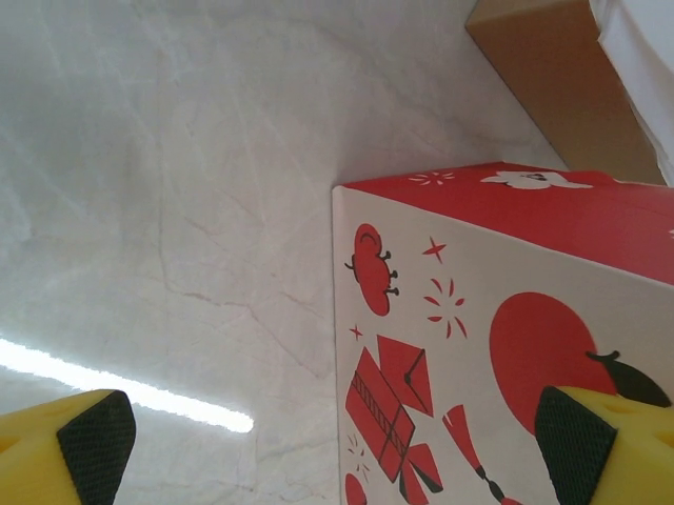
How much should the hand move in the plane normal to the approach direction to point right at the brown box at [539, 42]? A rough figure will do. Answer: 9 centimeters right, then 8 centimeters up
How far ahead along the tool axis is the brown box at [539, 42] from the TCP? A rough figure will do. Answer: 13 centimeters
